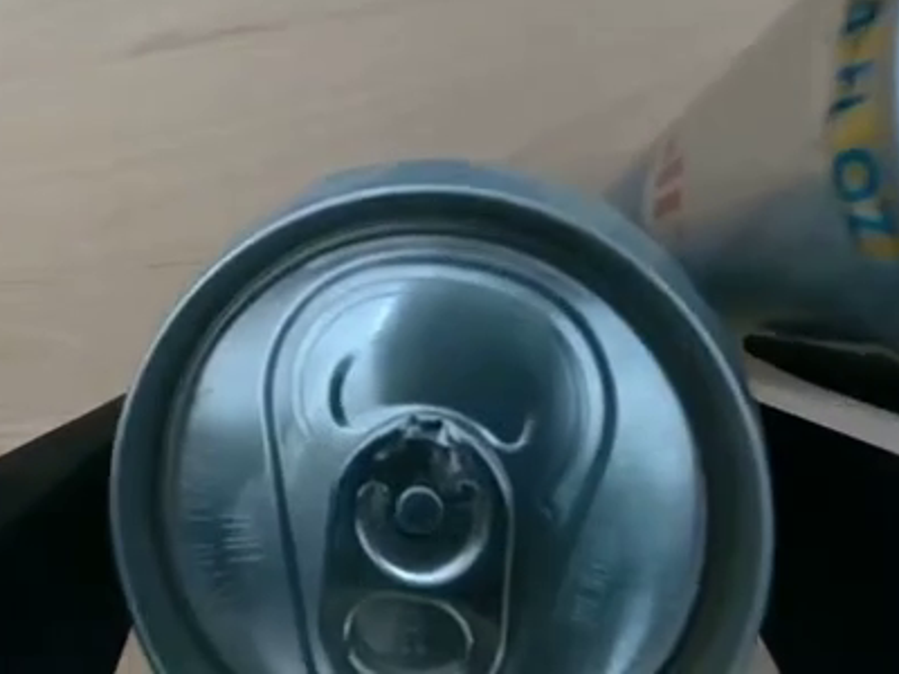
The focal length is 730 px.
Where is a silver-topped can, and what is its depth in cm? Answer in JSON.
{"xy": [439, 463], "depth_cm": 7.5}
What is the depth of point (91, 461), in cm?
7.7
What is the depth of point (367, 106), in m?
0.19
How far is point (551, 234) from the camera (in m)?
0.07
